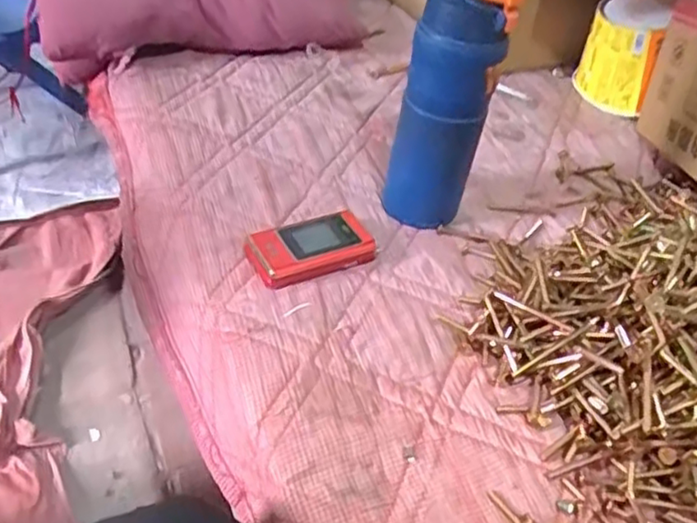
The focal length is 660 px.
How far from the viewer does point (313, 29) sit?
2.741 feet

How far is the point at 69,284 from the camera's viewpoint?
43.06 inches

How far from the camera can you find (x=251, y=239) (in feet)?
1.762

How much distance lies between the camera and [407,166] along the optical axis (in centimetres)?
58.8

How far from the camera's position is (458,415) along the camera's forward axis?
461 millimetres

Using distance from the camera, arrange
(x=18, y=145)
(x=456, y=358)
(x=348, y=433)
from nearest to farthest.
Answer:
(x=348, y=433)
(x=456, y=358)
(x=18, y=145)

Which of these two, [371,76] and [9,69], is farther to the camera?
[9,69]

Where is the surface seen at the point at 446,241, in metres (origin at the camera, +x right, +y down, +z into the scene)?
(0.090, -0.019, 0.603)

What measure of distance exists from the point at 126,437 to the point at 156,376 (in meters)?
0.101

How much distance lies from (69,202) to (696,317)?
1088 millimetres

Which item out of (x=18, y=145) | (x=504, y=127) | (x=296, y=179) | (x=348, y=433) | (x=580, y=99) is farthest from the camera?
(x=18, y=145)

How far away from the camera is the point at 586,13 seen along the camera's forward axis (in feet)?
2.836

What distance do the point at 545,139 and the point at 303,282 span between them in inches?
15.18

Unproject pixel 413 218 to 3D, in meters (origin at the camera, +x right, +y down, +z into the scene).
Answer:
(0.061, -0.040, 0.614)

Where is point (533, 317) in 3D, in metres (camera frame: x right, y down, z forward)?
(0.141, 0.042, 0.499)

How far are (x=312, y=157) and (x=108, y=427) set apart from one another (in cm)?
53.2

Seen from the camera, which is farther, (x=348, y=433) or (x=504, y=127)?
(x=504, y=127)

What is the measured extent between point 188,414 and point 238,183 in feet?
0.712

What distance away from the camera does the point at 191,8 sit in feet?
2.656

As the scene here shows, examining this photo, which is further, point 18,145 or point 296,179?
point 18,145

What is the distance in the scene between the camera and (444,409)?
463mm

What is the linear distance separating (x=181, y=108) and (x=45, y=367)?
1.684 feet

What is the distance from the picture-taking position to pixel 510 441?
0.451m
